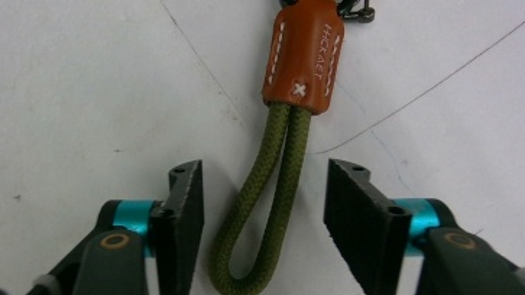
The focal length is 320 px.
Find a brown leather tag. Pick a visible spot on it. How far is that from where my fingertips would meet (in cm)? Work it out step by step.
Where the fingertips would meet: pixel (257, 191), depth: about 11.2 cm
Brown leather tag: pixel (308, 26), depth: about 9.9 cm
Ahead = object depth - fingertip depth = 9.9 - 11.2 = -1.3 cm
Right of the fingertips: about 1.5 cm
Down from the fingertips: about -5.3 cm
Total distance = sqrt(ahead^2 + right^2 + down^2) = sqrt((-1.3)^2 + 1.5^2 + (-5.3)^2) = 5.7 cm
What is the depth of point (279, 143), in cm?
10.4
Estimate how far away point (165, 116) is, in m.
0.11
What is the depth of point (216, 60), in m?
0.11
